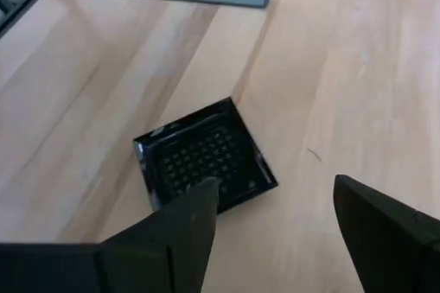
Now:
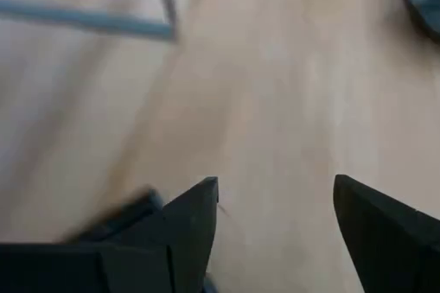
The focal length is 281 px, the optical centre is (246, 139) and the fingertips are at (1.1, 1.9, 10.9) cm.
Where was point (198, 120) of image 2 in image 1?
[292, 77]
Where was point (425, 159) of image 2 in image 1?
out of view
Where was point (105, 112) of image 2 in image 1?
[212, 71]
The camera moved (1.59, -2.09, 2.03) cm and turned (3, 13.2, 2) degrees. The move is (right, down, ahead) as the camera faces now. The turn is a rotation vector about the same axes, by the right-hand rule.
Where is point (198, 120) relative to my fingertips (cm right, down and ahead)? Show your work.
In image 1: (292, 77)
Lens distortion: small
Without the rotation = (292, 77) rotated by (-3, -13.2, -2) degrees = (225, 92)
Disparity in y = 92 - 120 = -28 px
Pixels from centre = 92 - 139 = -47 px
Depth = (focal length * move down - pixels from centre * move ahead) / disparity = (281 * (-2.09) - (-47) * 2.03) / (-28) = (-587.29 - (-95.41)) / (-28) = -491.88 / (-28) = 17.6 cm
Right of the camera = (x - centre x) * depth / focal length = (198 - 246) * 17.6 / 281 = -3.0 cm
Down from the camera = (y - centre y) * depth / focal length = (120 - 139) * 17.6 / 281 = -1.2 cm
Offset = (right, down, depth) - fingertips = (-3.0, -1.2, 17.6) - (1.1, 1.9, 10.9) = (-4.1, -3.1, 6.7) cm
Is that point where the fingertips would close? no
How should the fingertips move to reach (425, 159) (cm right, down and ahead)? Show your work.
In image 1: out of view, so can't triangulate
Depth ≈ 17.0 cm
Right of the camera ≈ 11.0 cm
Down from the camera ≈ 1.2 cm
Offset = (right, down, depth) - fingertips = (11.0, 1.2, 17.0) - (1.1, 1.9, 10.9) = (9.9, -0.7, 6.1) cm
Is that point where the fingertips would close? no
